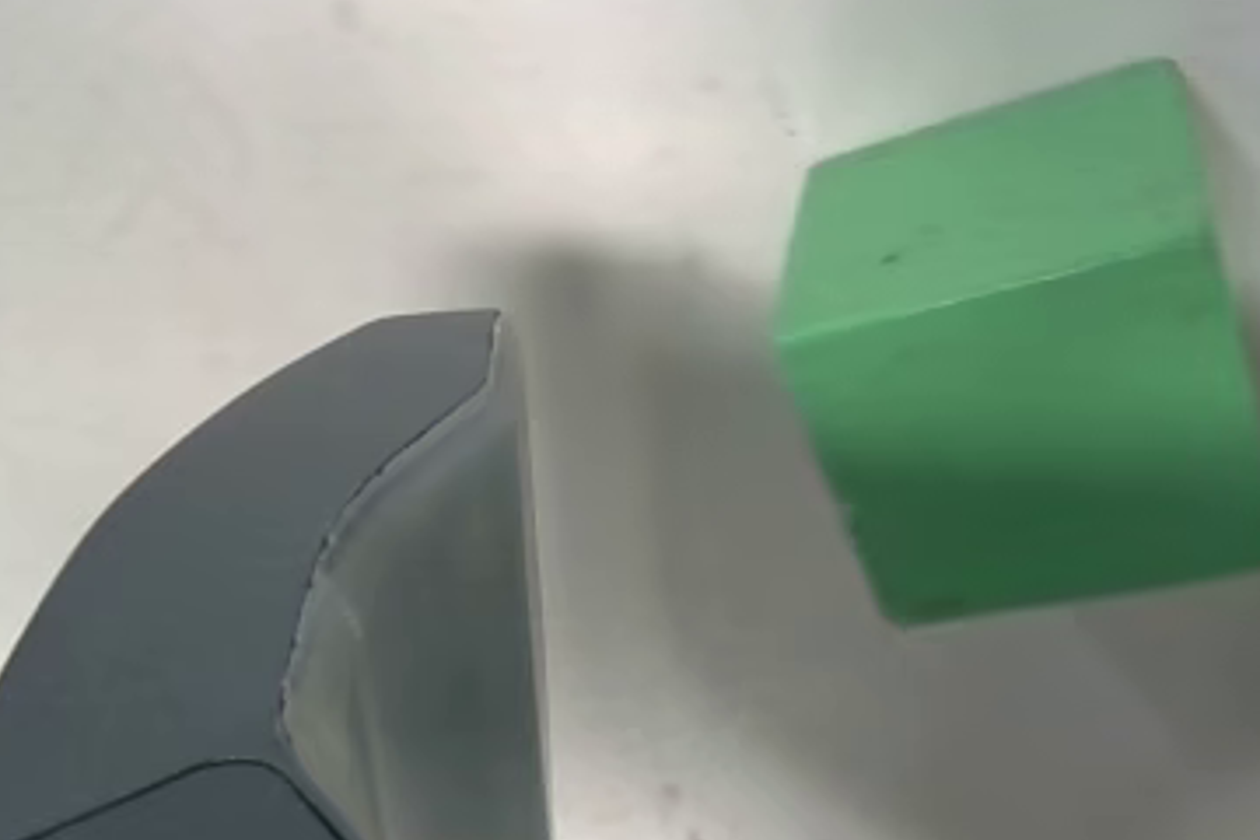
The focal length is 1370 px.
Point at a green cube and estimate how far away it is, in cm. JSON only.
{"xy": [1009, 323], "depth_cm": 12.2}
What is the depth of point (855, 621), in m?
0.204
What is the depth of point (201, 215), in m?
0.192
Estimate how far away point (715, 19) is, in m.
0.156
